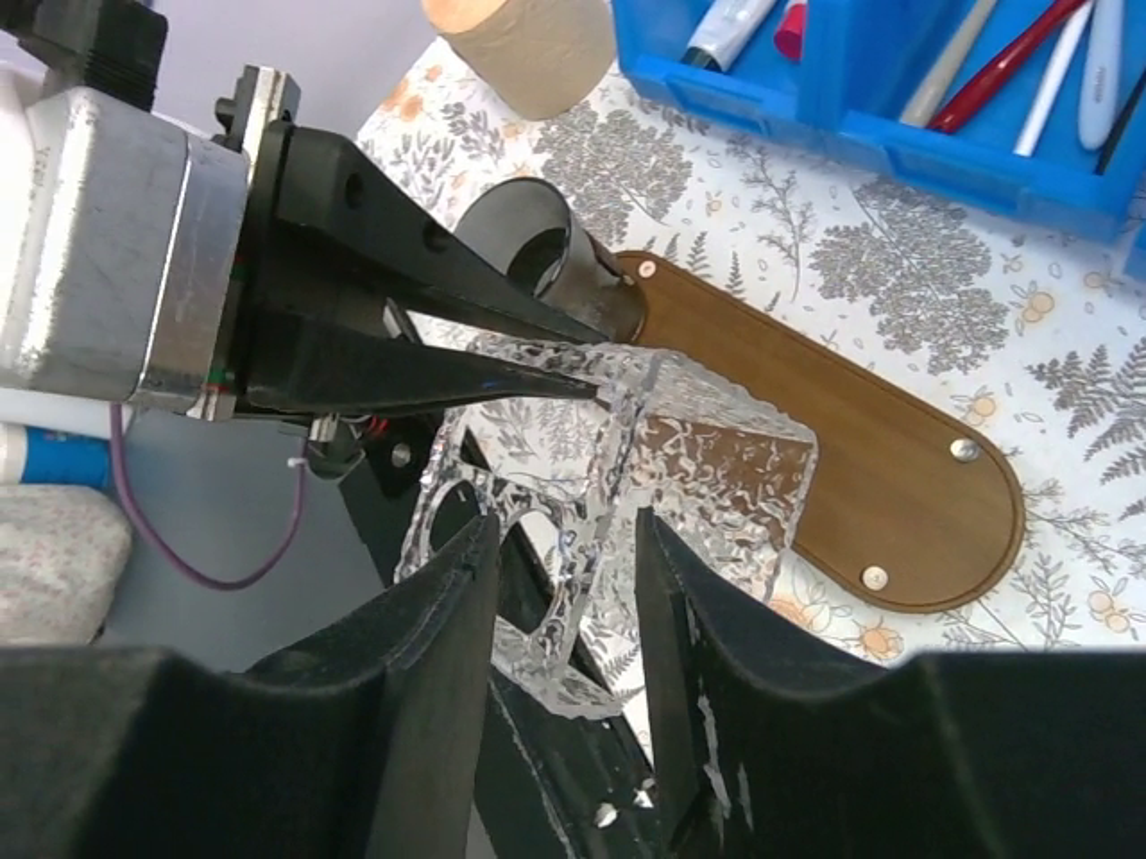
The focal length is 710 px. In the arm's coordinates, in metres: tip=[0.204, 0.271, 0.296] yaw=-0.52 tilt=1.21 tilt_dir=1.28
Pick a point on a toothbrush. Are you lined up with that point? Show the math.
Toothbrush: pixel (1103, 61)
Spot straight below the gripper: (844, 593)
Offset right in the image ≈ 0.157 m
Offset up in the image ≈ 0.256 m
Image right, in the arm's axes = (cos(yaw), sin(yaw)) = (cos(-0.52), sin(-0.52)) = (0.868, -0.497)
Image up, in the arm's axes = (-sin(yaw), cos(yaw)) = (0.497, 0.868)
Move = offset right × image right + offset up × image up = 0.157 × (0.868, -0.497) + 0.256 × (0.497, 0.868) = (0.264, 0.144) m
Target = tip + move = (0.204, 0.271) + (0.264, 0.144) = (0.468, 0.415) m
Distance to move = √(0.264² + 0.144²) = 0.301 m
Lined up (within 0.02 m)? 0.301 ≥ 0.02, so no
